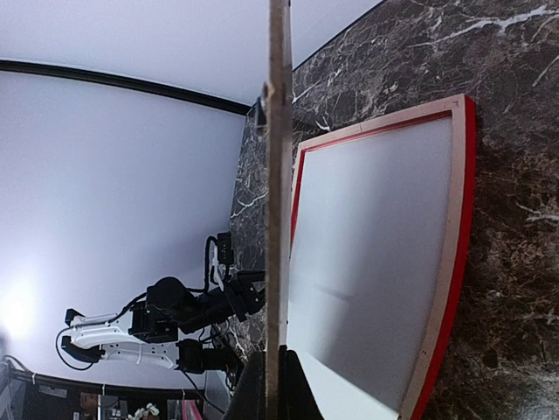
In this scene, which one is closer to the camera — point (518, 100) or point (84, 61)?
point (518, 100)

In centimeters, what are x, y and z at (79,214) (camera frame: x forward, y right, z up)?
(78.2, -58.6, -1.2)

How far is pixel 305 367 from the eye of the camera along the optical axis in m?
0.419

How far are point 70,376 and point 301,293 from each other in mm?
872

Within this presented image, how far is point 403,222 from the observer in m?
0.304

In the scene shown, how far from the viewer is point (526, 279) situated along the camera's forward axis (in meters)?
0.173

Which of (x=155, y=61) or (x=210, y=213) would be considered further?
(x=210, y=213)

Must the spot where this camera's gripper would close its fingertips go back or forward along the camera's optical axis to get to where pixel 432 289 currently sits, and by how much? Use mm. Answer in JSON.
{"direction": "forward", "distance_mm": 159}

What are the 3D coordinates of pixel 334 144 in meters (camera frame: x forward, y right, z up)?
(0.452, 0.097, 0.102)

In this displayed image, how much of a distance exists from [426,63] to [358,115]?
13.6 centimetres

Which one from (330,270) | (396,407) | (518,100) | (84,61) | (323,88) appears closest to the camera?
(518,100)

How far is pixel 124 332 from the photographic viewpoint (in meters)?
0.473

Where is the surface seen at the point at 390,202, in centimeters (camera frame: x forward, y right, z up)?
(32.7, 13.7, 0.9)

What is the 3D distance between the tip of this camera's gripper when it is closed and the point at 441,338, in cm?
21.6

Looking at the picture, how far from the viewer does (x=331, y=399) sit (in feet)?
1.136

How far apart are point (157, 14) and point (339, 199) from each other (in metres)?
0.537

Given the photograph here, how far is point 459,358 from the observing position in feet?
0.693

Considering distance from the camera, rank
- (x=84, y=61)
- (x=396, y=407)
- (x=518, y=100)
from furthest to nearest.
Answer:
(x=84, y=61) → (x=396, y=407) → (x=518, y=100)

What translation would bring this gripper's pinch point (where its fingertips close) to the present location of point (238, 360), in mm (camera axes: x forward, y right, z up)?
(587, -84, -320)

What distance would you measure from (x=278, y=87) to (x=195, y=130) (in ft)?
3.070

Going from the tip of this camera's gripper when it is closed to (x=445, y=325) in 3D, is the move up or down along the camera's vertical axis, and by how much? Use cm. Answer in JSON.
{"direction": "down", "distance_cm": 5.3}

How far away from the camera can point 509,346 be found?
0.171 m

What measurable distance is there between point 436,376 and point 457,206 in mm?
163

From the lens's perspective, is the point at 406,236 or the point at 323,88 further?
the point at 323,88

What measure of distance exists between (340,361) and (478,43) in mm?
412

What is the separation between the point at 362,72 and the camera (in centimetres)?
41.3

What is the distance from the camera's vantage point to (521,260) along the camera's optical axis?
18.0 centimetres
